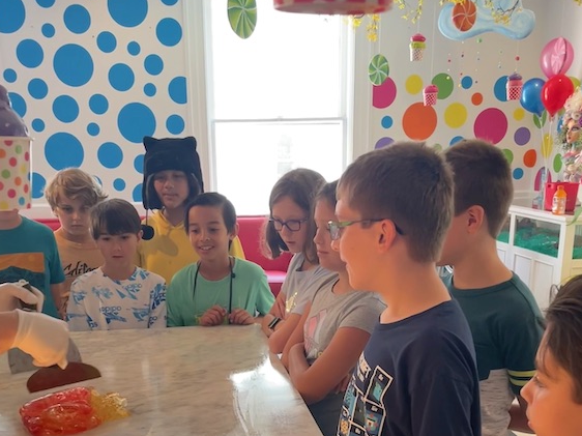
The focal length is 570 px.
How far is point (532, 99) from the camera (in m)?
4.504
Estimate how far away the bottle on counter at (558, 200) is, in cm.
405.5
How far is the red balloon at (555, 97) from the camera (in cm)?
419.9
